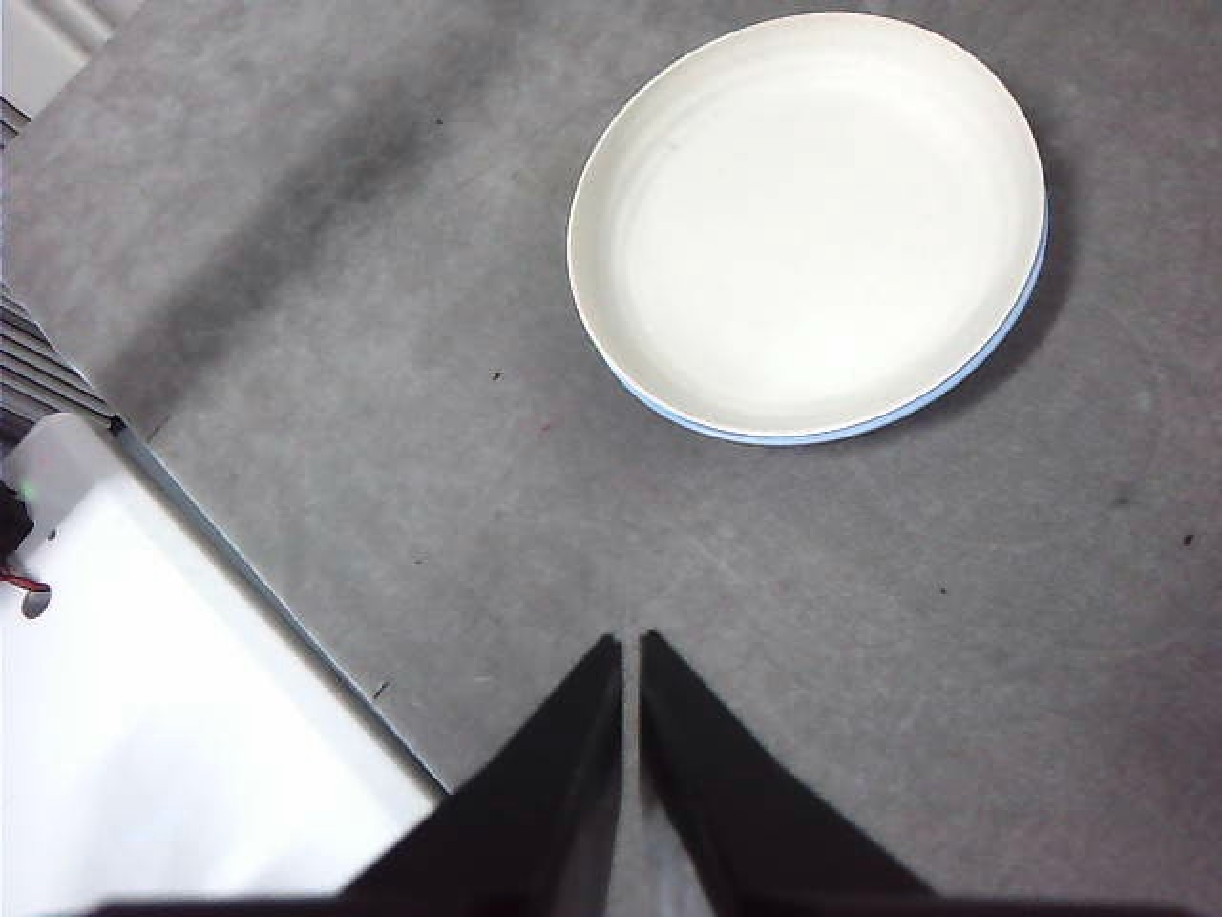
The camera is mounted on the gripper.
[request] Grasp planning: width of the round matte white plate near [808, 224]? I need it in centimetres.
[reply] 19.8 cm
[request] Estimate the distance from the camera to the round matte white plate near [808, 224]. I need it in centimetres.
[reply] 39.2 cm
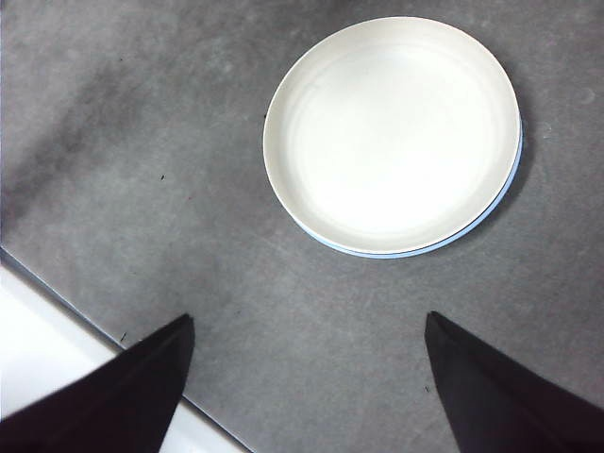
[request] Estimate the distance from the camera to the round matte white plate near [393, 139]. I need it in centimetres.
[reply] 36.5 cm
